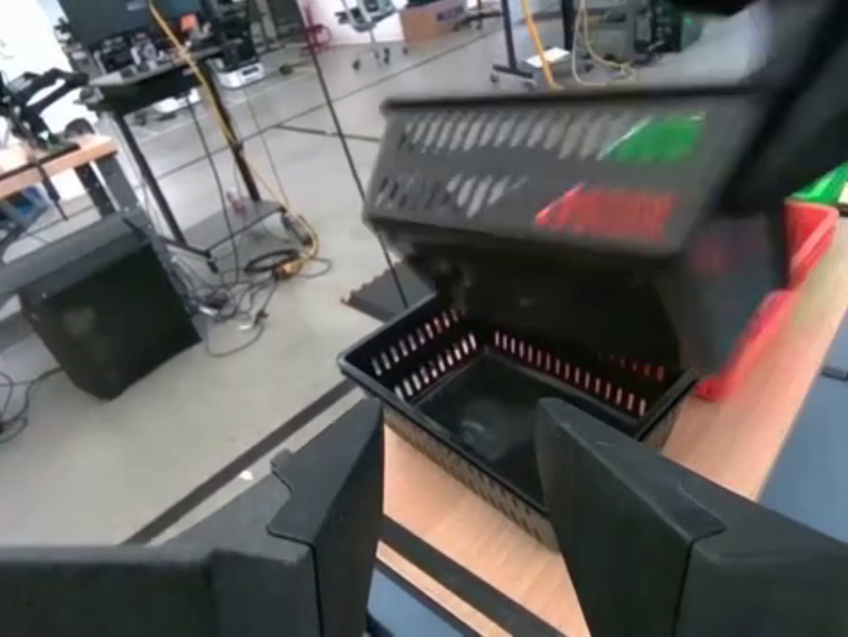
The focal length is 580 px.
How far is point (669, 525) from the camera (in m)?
0.06
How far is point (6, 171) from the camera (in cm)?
217.9
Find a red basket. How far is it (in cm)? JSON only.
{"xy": [811, 219], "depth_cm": 31.7}
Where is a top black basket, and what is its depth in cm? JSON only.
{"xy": [546, 193], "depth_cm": 18.6}
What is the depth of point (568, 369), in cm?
33.6
